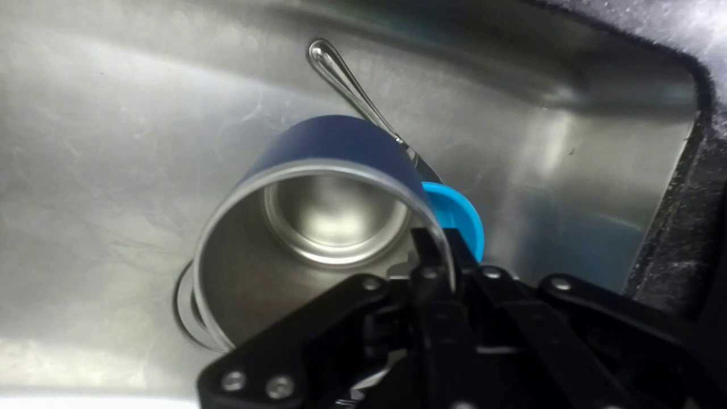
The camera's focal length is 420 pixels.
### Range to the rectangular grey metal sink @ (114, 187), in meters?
The rectangular grey metal sink @ (114, 187) sits about 0.321 meters away.

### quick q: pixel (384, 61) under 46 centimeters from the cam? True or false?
true

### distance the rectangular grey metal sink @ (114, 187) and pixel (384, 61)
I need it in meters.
Around 0.234 meters, point to point.

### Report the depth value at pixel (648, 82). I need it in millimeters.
Close to 295 millimeters.

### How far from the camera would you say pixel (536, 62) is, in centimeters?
Roughly 35.1 centimeters.

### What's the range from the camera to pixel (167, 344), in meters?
Maybe 0.369 meters.

